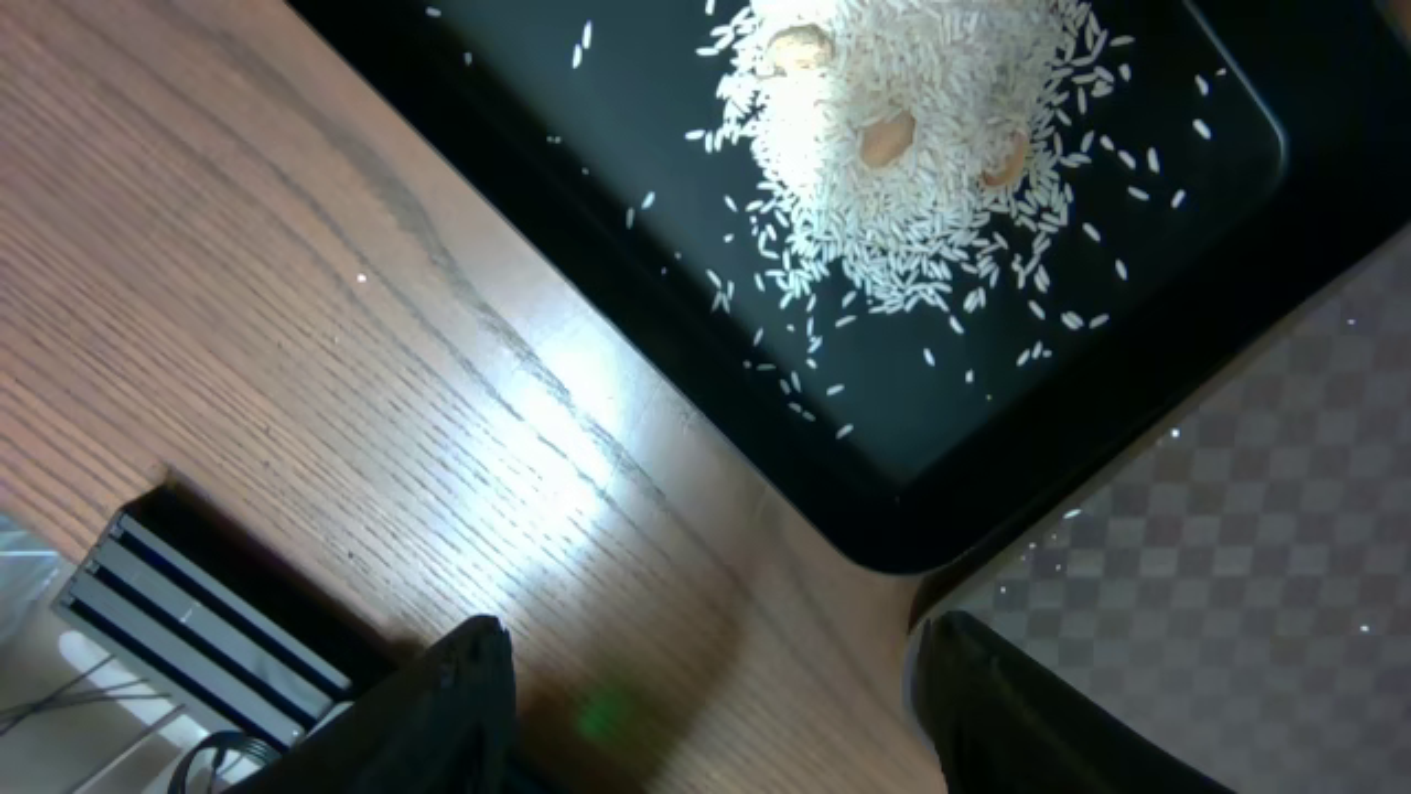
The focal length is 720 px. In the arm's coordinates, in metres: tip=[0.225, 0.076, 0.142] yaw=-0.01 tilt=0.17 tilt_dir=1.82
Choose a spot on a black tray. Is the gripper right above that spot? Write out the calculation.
Black tray: pixel (962, 455)
Where the gripper would land: (729, 369)
Offset right in the image ~ 0.079 m
Offset up in the image ~ -0.027 m
Image right, in the arm's axes = (cos(yaw), sin(yaw)) = (cos(-0.01), sin(-0.01)) = (1.000, -0.010)
Image up, in the arm's axes = (-sin(yaw), cos(yaw)) = (0.010, 1.000)
Move = offset right * image right + offset up * image up = 0.079 * (1.000, -0.010) + (-0.027) * (0.010, 1.000) = (0.079, -0.028) m
New position = tip + move = (0.225, 0.076) + (0.079, -0.028) = (0.304, 0.048) m
Distance to move = sqrt(0.079**2 + (-0.028)**2) = 0.084 m
Lined up (within 0.02 m)? 0.084 >= 0.02, so no
